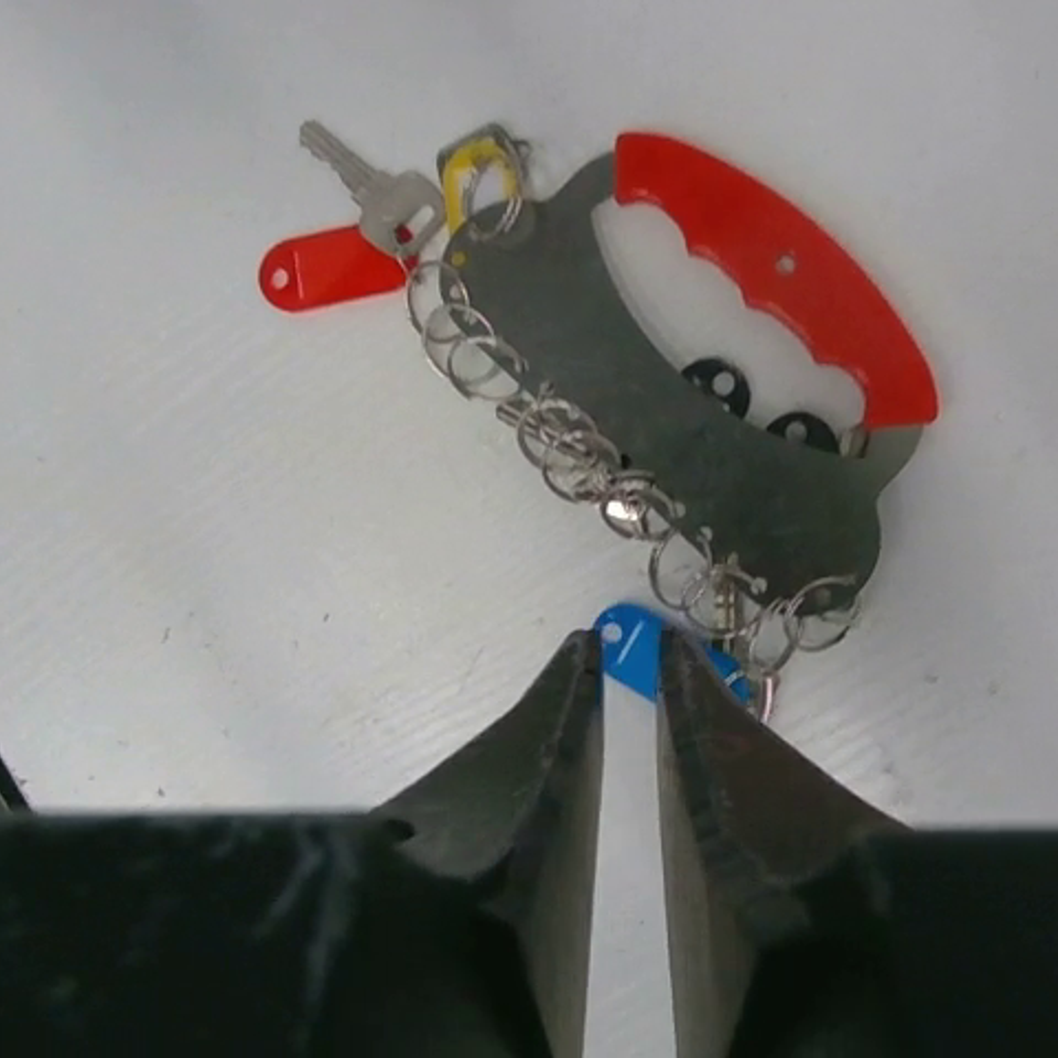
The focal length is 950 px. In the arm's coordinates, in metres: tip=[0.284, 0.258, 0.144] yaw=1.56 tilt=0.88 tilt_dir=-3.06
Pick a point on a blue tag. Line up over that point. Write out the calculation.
Blue tag: pixel (631, 627)
Going straight down, the gripper lands at: (683, 596)
Gap right in the picture: about -0.015 m
Gap up in the picture: about -0.009 m
Picture right, in the arm's axes = (cos(yaw), sin(yaw)) = (cos(1.56), sin(1.56)) = (0.011, 1.000)
Picture up, in the arm's axes = (-sin(yaw), cos(yaw)) = (-1.000, 0.011)
Move = gap right * picture right + gap up * picture up = -0.015 * (0.011, 1.000) + (-0.009) * (-1.000, 0.011) = (0.009, -0.015) m
Goal = tip + move = (0.284, 0.258) + (0.009, -0.015) = (0.293, 0.243) m
Distance to move = sqrt(0.009^2 + (-0.015)^2) = 0.017 m
Lined up to begin with (within 0.02 m)? 0.017 < 0.02, so yes
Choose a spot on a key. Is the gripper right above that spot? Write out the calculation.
Key: pixel (397, 197)
Going straight down, the gripper lands at: (683, 596)
Gap right in the picture: about -0.083 m
Gap up in the picture: about 0.118 m
Picture right, in the arm's axes = (cos(yaw), sin(yaw)) = (cos(1.56), sin(1.56)) = (0.011, 1.000)
Picture up, in the arm's axes = (-sin(yaw), cos(yaw)) = (-1.000, 0.011)
Move = gap right * picture right + gap up * picture up = -0.083 * (0.011, 1.000) + 0.118 * (-1.000, 0.011) = (-0.119, -0.082) m
Goal = tip + move = (0.284, 0.258) + (-0.119, -0.082) = (0.165, 0.176) m
Distance to move = sqrt((-0.119)^2 + (-0.082)^2) = 0.145 m
Lined up (within 0.02 m)? 0.145 >= 0.02, so no
